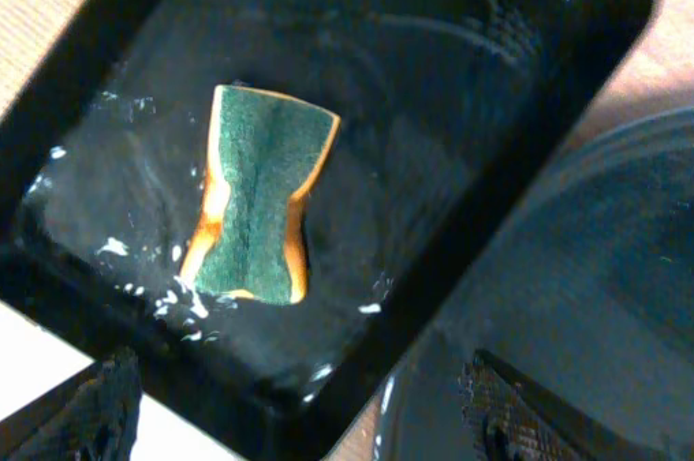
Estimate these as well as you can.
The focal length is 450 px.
1. Compute the distance along the gripper's forward axis from the finger tips to the sponge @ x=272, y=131. Report lengths in centimeters. Round it.
12
2. How much farther forward along the approach axis is the rectangular tray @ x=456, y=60 than the fingertips? Report lengths in centimeters. Round it.
16
3. What lateral offset do the fingertips have to make up to be aligned with the rectangular tray? Report lengths in centimeters. Round it.
8 to the right
4. Which way must you shift to be aligned with the sponge: left or right?
left
5. In the wrist-mounted camera's picture, how far above or below the tool's aim does the sponge appear? Report lengths in centimeters. Round it.
2 up
